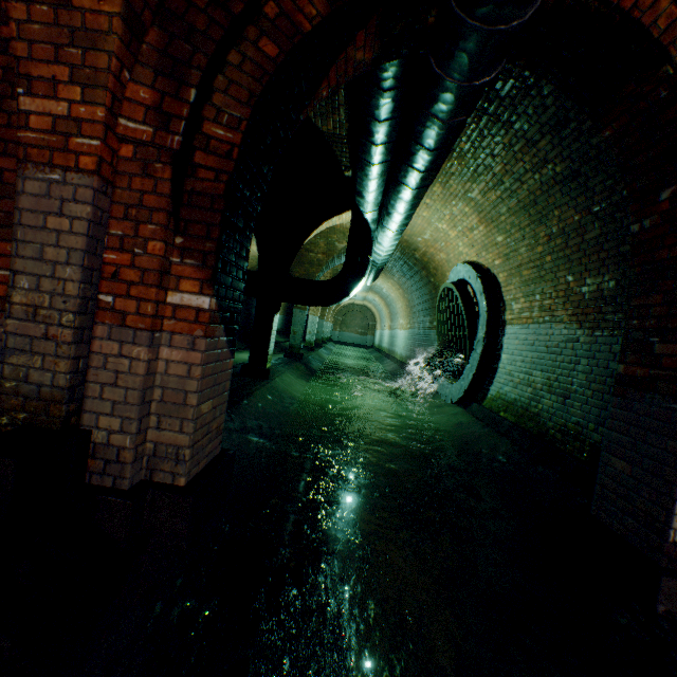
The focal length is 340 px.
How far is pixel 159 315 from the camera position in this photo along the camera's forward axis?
2.18m

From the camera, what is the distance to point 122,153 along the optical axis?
2084mm

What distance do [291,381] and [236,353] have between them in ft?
25.2

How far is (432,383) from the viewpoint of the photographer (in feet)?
34.6

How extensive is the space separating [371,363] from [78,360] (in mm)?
18332

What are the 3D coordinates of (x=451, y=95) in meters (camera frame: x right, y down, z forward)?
(0.95, -2.05, 2.86)

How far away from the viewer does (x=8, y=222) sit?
2.21 m

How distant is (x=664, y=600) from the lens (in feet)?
6.89

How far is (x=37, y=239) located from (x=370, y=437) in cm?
516

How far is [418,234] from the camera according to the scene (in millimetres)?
9328

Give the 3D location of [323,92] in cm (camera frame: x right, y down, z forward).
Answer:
(-13, -202, 278)

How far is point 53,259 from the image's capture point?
2014 millimetres

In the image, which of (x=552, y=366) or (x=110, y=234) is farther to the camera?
(x=552, y=366)

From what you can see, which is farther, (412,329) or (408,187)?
(412,329)

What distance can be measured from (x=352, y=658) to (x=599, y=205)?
490 cm

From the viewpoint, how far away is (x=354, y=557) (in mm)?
2713

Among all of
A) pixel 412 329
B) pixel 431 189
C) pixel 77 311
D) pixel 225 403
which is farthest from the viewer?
pixel 412 329

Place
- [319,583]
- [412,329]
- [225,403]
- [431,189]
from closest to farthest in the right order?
[319,583] → [225,403] → [431,189] → [412,329]

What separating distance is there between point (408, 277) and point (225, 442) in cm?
1144

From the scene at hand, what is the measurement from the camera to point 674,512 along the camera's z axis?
7.22ft

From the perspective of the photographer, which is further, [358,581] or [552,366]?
[552,366]

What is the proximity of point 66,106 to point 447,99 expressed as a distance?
110 inches

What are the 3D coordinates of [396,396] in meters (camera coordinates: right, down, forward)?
(1.69, 1.69, 9.90)
